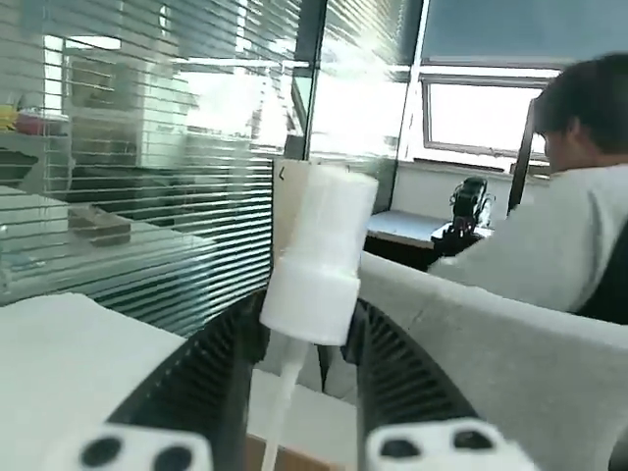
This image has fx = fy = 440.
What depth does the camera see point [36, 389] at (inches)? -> It's roughly 20.9 inches from the lens.
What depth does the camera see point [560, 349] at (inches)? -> It's roughly 17.3 inches from the lens.
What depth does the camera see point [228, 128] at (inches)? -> It's roughly 46.9 inches from the lens.
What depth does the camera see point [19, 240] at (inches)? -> It's roughly 30.7 inches from the lens.
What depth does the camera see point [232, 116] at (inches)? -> It's roughly 47.3 inches from the lens.
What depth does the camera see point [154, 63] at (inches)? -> It's roughly 38.2 inches from the lens.
